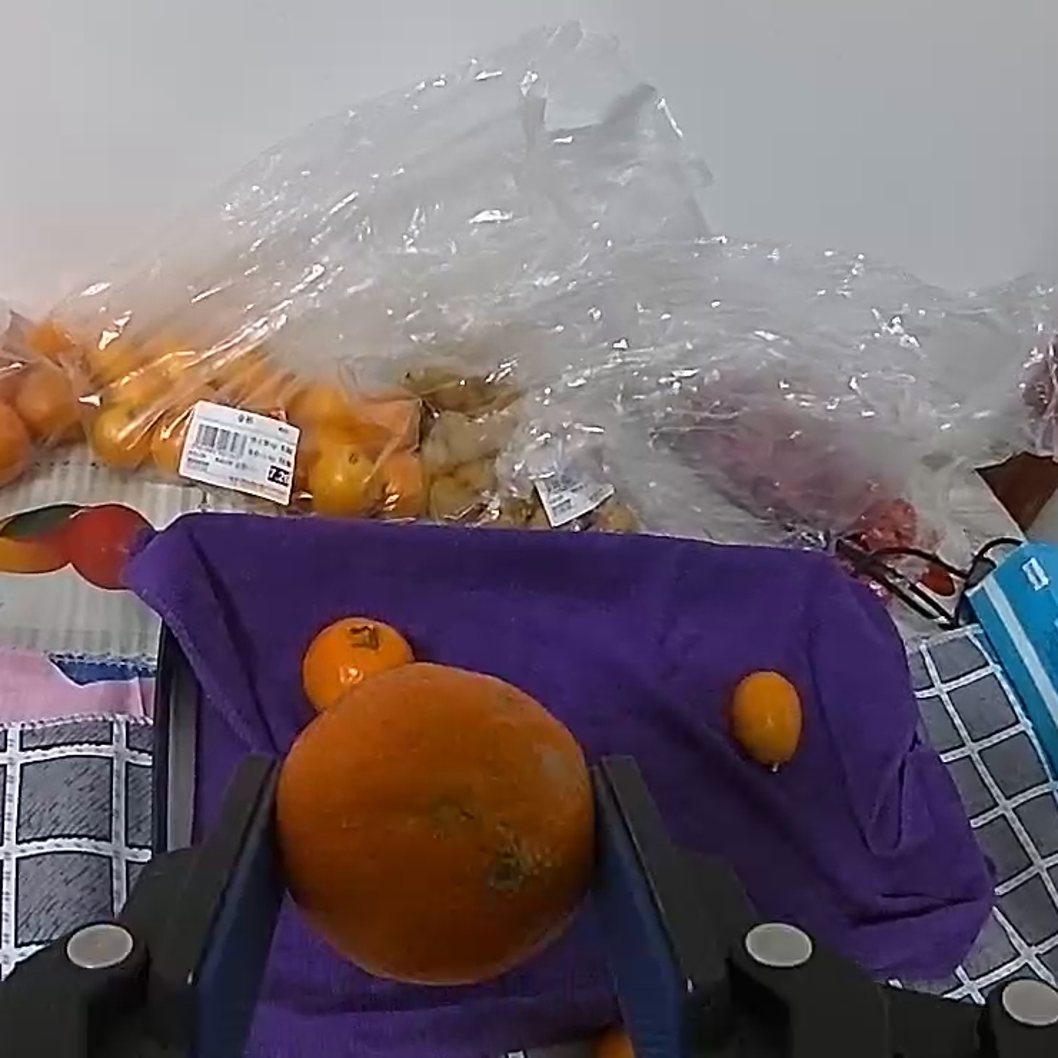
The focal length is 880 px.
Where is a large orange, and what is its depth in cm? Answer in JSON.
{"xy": [438, 822], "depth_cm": 9.5}
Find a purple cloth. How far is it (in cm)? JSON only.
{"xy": [595, 608], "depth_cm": 39.7}
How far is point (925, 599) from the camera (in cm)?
45.8
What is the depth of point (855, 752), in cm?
36.8
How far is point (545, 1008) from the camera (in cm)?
24.2
